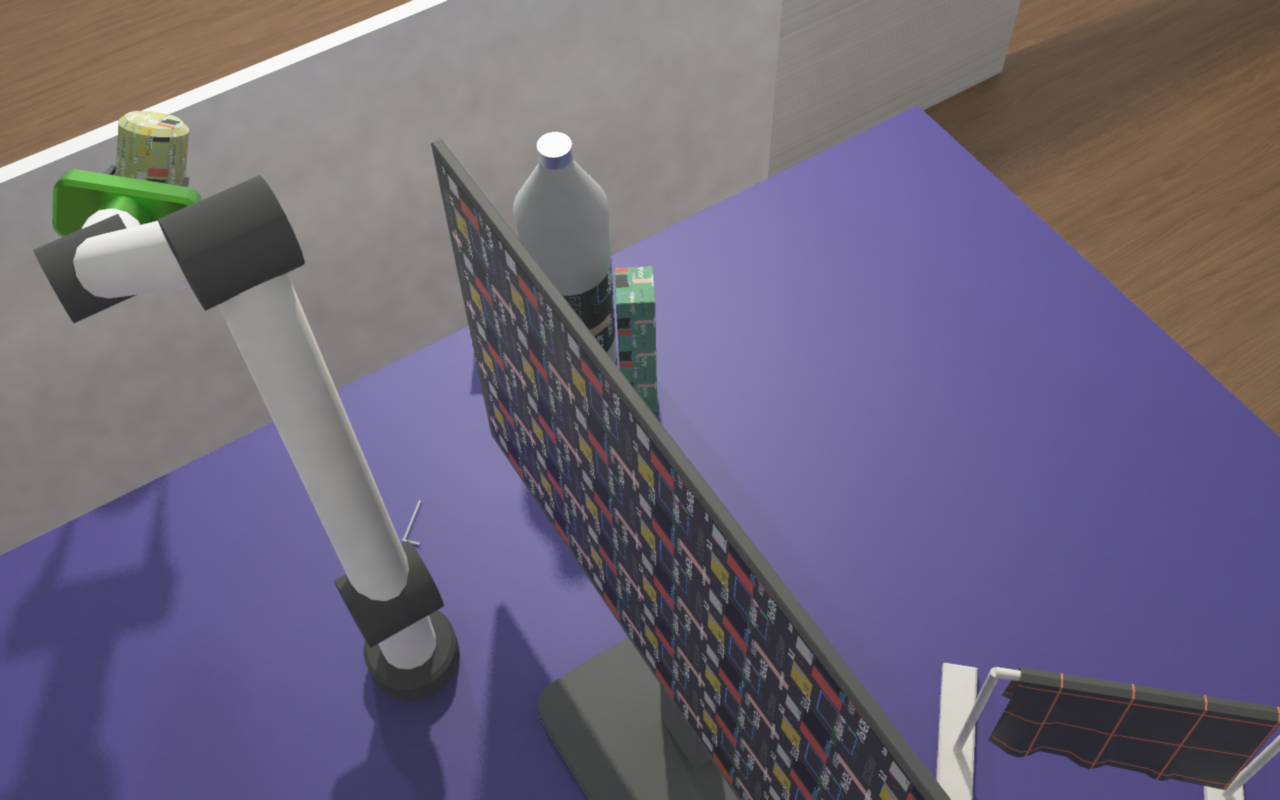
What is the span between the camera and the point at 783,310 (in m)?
1.451

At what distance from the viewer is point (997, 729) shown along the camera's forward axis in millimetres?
1089

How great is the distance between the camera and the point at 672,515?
81.1cm

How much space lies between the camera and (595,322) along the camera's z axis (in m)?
1.319

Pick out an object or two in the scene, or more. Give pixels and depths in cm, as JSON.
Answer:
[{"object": "box", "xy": [637, 330], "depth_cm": 126.4}]

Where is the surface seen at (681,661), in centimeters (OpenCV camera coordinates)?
(3.0, 19.1, 96.8)

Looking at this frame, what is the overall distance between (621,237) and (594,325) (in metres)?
0.693

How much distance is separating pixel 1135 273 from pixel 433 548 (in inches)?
69.86

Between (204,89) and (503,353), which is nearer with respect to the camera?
(503,353)

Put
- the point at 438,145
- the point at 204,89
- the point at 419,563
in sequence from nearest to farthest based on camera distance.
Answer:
1. the point at 438,145
2. the point at 419,563
3. the point at 204,89

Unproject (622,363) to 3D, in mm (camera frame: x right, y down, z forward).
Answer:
(-17, -36, 1306)

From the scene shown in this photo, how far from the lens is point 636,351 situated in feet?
4.236

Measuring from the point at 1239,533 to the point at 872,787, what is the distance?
2.399 ft

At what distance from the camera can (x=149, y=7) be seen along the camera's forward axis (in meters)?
3.089

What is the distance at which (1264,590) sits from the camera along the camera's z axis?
1.249 meters

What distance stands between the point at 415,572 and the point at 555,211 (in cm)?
34.5

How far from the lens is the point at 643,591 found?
0.970m

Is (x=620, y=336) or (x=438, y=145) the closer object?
(x=438, y=145)
